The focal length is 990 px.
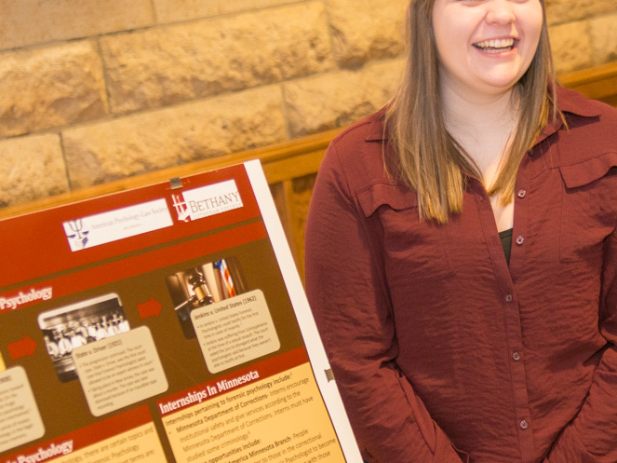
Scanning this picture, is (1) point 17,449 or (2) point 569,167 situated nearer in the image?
(1) point 17,449

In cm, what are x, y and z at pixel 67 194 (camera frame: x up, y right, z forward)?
(12, -78, 325)

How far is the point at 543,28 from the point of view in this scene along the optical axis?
1.60 meters

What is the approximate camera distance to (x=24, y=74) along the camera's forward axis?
125 inches

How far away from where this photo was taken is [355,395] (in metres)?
1.54

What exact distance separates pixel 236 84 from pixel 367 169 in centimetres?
211

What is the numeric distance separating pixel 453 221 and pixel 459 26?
298 millimetres

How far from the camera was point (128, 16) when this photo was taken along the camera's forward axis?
339 cm

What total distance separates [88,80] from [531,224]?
213 cm

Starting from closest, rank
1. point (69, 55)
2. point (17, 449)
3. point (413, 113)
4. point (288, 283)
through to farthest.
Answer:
1. point (17, 449)
2. point (288, 283)
3. point (413, 113)
4. point (69, 55)

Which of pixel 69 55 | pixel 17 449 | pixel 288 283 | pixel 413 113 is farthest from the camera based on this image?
pixel 69 55

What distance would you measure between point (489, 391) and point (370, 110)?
2.48m

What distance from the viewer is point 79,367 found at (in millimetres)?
1182

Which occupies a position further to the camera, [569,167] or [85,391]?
[569,167]

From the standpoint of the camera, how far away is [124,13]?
3378mm

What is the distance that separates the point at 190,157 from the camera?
3503 mm

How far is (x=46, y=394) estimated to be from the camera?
45.5 inches

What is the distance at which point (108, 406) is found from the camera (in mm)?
1181

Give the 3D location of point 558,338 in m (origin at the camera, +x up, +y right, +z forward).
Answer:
(-0.17, 0.39, 1.50)

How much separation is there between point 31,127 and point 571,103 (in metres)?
2.09

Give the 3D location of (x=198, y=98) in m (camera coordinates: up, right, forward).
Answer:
(0.47, -0.39, 3.53)

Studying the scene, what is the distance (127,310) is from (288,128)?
8.40 feet

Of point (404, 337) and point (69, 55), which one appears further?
point (69, 55)
